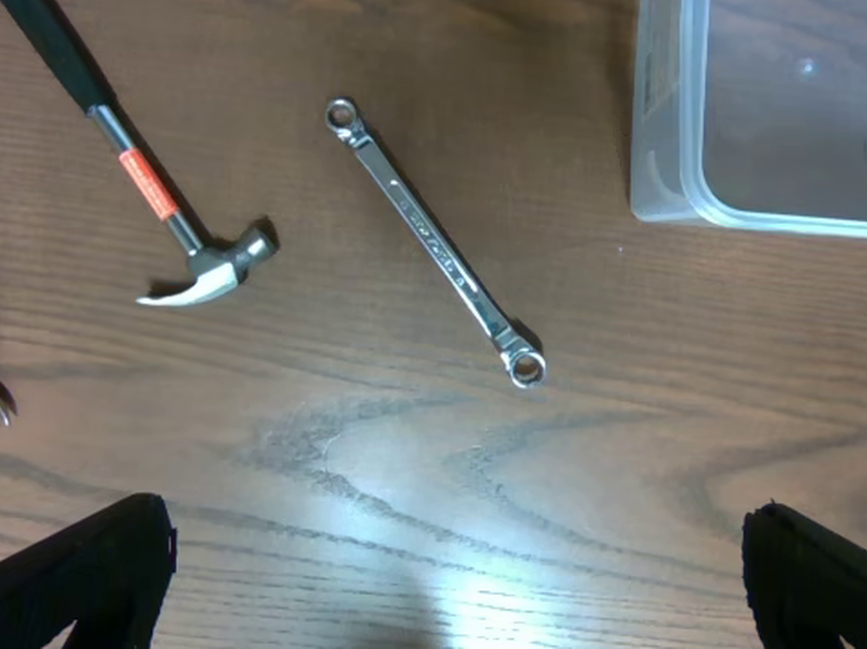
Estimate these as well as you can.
Is the hammer located at the right of the gripper, in this picture? (yes/no) No
How big is the sideways gap from the hand to the wrench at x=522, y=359, and which way? 3.1cm right
What's the range from the camera to the wrench? 29.2cm
